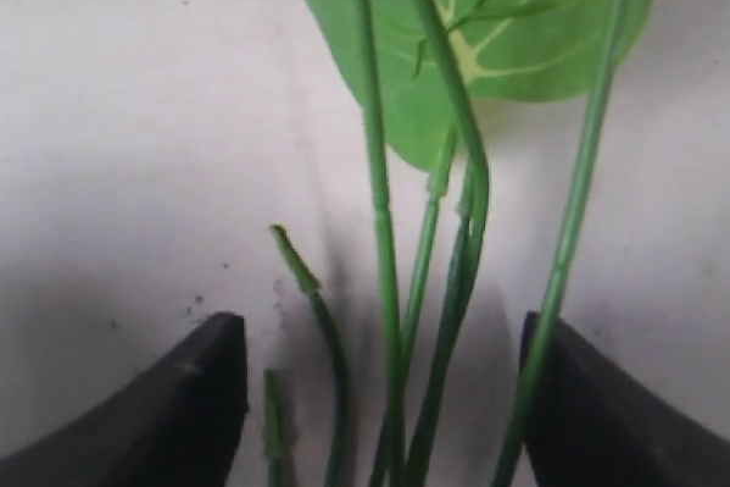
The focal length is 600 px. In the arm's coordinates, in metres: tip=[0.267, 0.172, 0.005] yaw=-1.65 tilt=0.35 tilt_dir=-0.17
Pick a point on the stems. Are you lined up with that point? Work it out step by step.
Stems: at (388, 294)
Spot straight below the gripper: (381, 332)
Gap right in the image ≈ 0.001 m
Gap up in the image ≈ 0.009 m
Image right, in the arm's axes = (cos(yaw), sin(yaw)) = (cos(-1.65), sin(-1.65)) = (-0.079, -0.997)
Image up, in the arm's axes = (-sin(yaw), cos(yaw)) = (0.997, -0.079)
Move = gap right × image right + gap up × image up = 0.001 × (-0.079, -0.997) + 0.009 × (0.997, -0.079) = (0.009, -0.002) m
Target = tip + move = (0.267, 0.172) + (0.009, -0.002) = (0.276, 0.170) m
Length of the move = √(0.009² + (-0.002)²) = 0.009 m
Lined up (within 0.02 m)? 0.009 < 0.02, so yes
